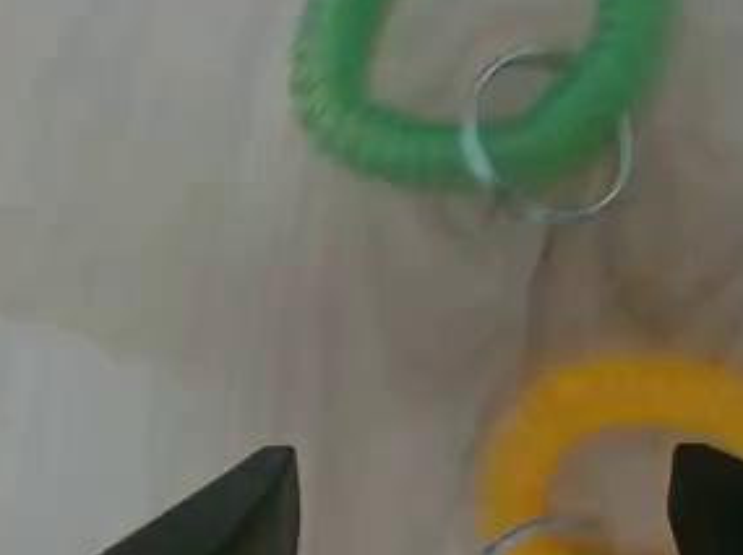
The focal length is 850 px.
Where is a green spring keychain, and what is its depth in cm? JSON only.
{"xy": [405, 149], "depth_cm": 12.2}
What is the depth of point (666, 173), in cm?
12.1
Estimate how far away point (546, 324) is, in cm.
12.8
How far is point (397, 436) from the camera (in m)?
0.134
